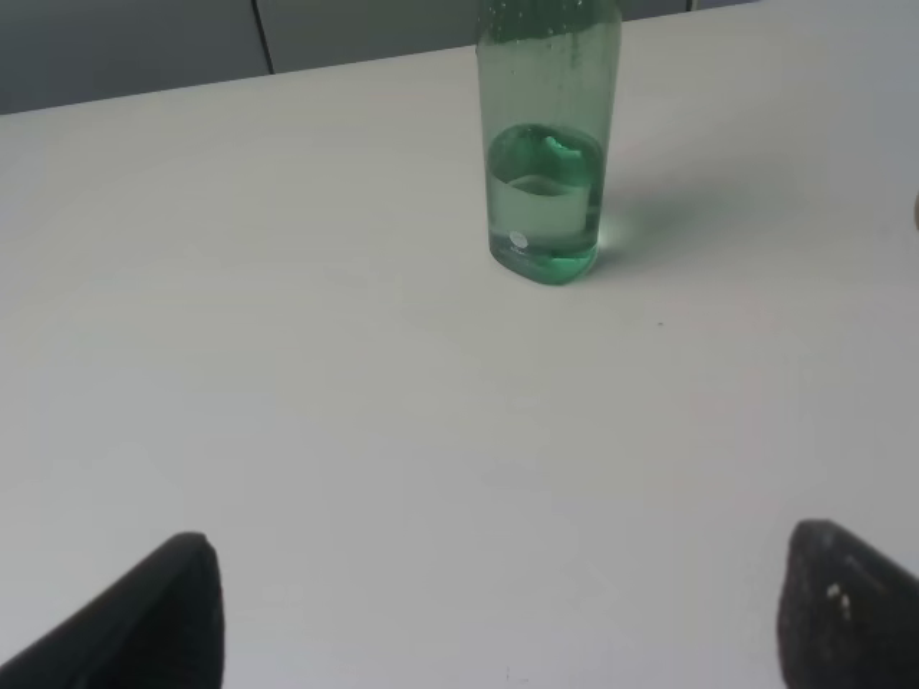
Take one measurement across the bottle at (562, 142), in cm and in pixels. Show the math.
Actual size ~ 6.4 cm
Opposite edges: (484, 142), (608, 142)
Size in pixels = 608 - 484 = 124 px
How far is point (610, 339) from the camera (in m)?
0.475
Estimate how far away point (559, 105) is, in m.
0.423
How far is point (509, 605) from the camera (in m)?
0.375
